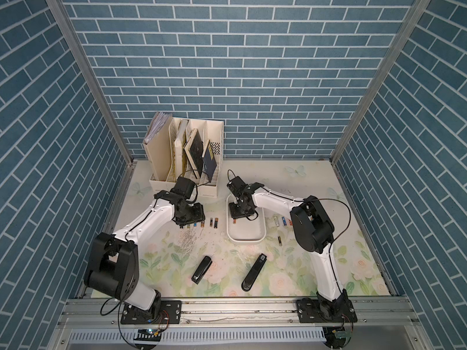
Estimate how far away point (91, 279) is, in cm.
44.9
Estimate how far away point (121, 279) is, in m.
0.43
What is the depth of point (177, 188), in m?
0.71
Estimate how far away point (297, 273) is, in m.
0.85
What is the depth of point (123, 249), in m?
0.44
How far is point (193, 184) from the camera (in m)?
0.74
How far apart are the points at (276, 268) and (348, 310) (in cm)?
26.9
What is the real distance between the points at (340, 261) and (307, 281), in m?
0.17
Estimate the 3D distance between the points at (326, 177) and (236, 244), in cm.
63.3
